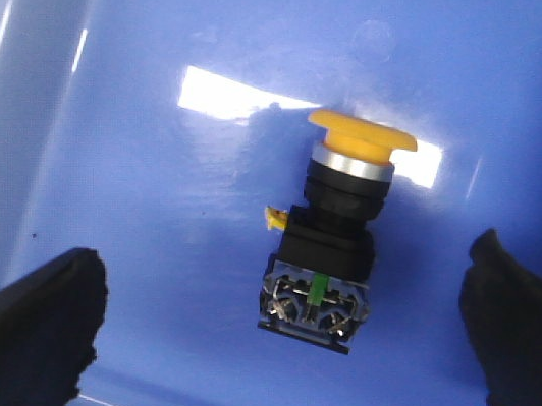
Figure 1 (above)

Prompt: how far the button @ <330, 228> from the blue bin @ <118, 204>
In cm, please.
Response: That's roughly 8.6 centimeters.

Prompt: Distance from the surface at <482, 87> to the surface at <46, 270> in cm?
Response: Roughly 15.6 centimeters.

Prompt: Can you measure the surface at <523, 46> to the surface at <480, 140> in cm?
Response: About 3.7 centimeters.

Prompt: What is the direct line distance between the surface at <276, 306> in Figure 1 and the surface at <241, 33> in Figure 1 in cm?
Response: Roughly 10.1 centimeters in a straight line.

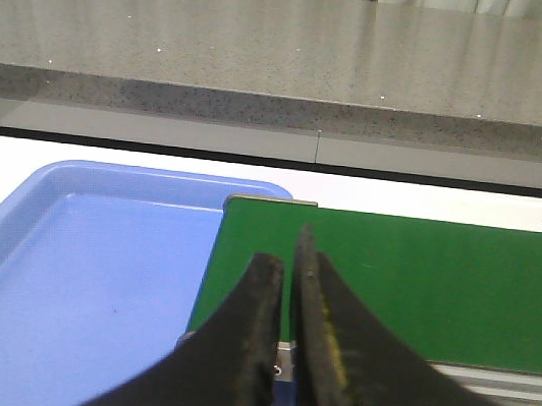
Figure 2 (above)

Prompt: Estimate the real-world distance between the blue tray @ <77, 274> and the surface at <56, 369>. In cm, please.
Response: Estimated: 9.5 centimeters.

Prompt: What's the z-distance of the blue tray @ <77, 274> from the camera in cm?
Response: The blue tray @ <77, 274> sits about 43.7 centimeters away.

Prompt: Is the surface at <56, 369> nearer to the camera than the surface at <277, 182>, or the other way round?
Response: The surface at <56, 369> is closer to the camera.

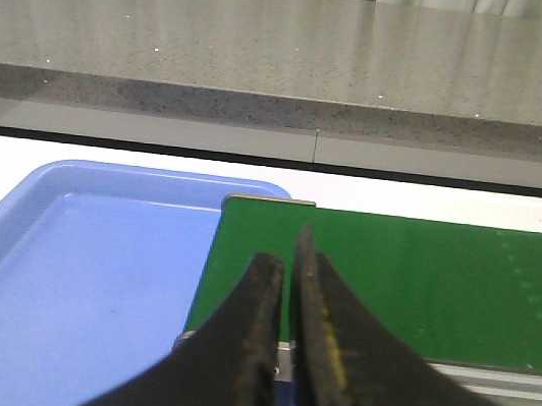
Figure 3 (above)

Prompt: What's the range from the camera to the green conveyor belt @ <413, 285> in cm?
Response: I'd estimate 35.6 centimeters.

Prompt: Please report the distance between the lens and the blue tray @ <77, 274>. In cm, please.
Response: About 43.6 centimeters.

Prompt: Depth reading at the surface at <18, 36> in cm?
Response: I'd estimate 65.5 centimeters.

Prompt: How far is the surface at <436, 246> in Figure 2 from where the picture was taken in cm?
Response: Close to 39.3 centimeters.

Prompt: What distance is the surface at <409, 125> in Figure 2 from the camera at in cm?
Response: Its depth is about 56.5 centimeters.

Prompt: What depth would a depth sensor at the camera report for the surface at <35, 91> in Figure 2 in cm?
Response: It's roughly 59.1 centimeters from the lens.

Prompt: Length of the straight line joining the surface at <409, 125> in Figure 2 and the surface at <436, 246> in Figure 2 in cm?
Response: My estimate is 21.3 centimeters.

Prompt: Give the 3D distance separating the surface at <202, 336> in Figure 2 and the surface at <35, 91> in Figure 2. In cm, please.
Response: ~59.7 centimeters

